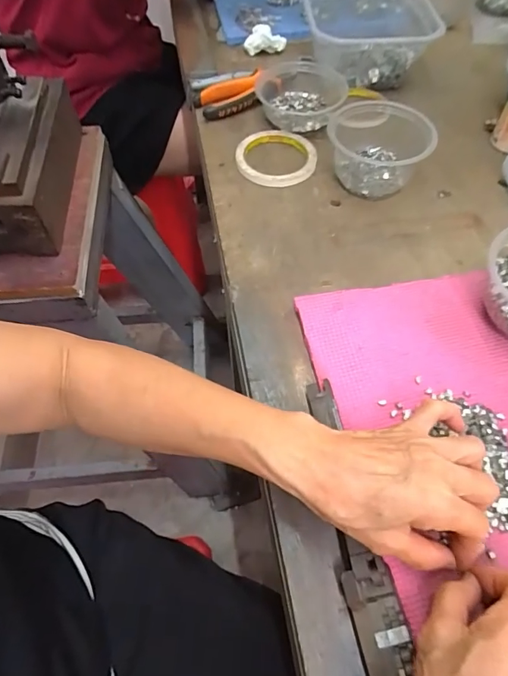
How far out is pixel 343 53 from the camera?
597 mm

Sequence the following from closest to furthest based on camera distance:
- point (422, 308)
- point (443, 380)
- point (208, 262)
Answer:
point (443, 380)
point (422, 308)
point (208, 262)

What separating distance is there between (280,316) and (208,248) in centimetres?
105.0

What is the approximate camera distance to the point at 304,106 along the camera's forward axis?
0.582 m

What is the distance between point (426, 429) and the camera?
302 millimetres

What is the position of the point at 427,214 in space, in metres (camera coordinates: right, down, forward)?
(0.195, -0.139, 0.502)

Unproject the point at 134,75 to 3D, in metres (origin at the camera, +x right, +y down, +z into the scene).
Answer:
(-0.220, -0.486, 0.825)

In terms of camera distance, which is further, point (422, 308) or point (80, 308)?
point (80, 308)

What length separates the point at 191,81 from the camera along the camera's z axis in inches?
24.69

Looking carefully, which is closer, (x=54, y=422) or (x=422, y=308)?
(x=54, y=422)

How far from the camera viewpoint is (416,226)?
0.490 meters

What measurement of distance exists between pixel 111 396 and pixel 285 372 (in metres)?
0.152

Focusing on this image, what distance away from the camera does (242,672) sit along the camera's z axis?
0.388m

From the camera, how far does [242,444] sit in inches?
11.31

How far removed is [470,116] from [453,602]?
590 millimetres

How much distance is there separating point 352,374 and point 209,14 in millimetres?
658

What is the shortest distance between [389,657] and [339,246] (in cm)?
35.8

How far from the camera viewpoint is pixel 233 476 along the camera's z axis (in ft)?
3.314

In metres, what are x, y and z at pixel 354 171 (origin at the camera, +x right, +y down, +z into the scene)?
(0.117, -0.193, 0.517)

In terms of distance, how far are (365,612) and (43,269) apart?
45.7 cm

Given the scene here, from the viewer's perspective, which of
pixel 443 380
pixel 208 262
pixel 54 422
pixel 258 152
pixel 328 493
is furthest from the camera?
pixel 208 262

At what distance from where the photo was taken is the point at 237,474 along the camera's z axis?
101.4 cm

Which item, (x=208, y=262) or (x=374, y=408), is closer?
(x=374, y=408)
